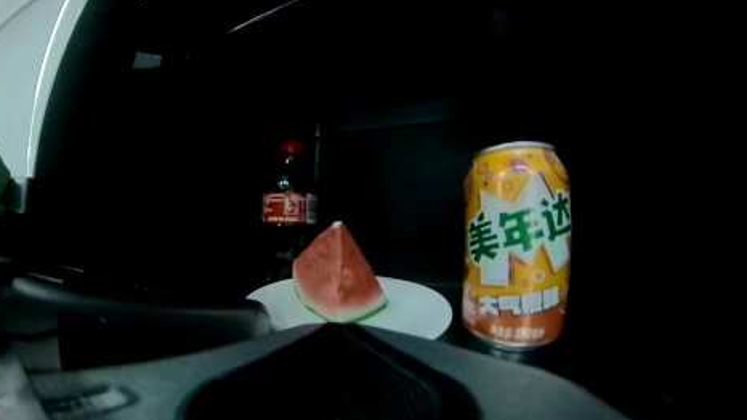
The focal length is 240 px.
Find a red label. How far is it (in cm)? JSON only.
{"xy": [281, 207], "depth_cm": 23.0}
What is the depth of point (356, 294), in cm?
15.2
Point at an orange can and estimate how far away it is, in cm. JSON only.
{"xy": [516, 185], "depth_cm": 10.7}
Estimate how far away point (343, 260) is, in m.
0.155
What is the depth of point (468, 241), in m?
0.133
